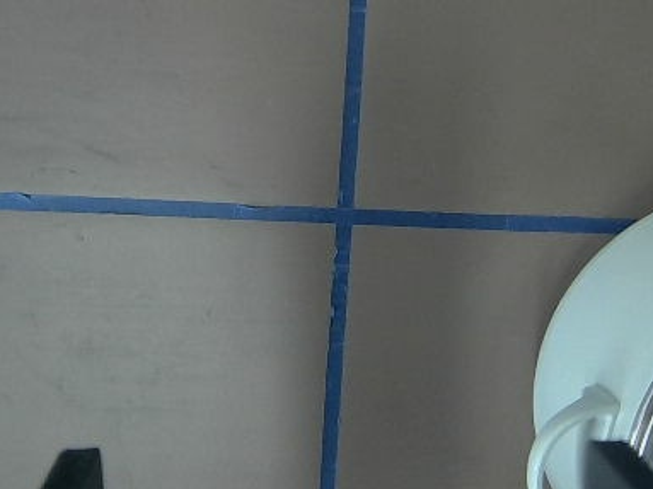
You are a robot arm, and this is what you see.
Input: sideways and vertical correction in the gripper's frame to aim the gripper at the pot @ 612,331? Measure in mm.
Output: To line the gripper up with the pot @ 612,331 in its own frame, it should move 159 mm to the right and 45 mm down.
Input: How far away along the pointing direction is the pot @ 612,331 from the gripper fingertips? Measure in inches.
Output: 9.3 in from the fingertips.
